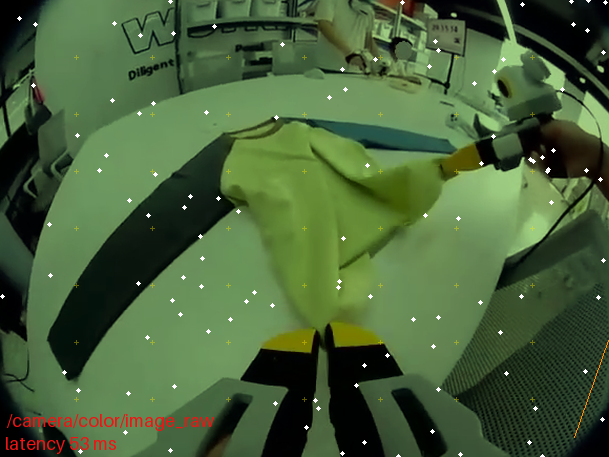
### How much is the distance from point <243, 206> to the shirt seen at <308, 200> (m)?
0.079 m

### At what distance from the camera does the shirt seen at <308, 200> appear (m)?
0.254 m

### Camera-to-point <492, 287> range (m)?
0.187 m

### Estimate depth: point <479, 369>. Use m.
0.129 m

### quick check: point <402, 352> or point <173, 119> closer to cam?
Point <402, 352>

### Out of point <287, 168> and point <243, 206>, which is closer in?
Point <243, 206>

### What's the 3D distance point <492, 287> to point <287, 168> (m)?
0.320 m

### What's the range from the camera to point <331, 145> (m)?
0.364 m

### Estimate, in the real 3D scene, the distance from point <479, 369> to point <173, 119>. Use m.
0.806 m

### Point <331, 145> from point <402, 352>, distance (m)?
0.327 m

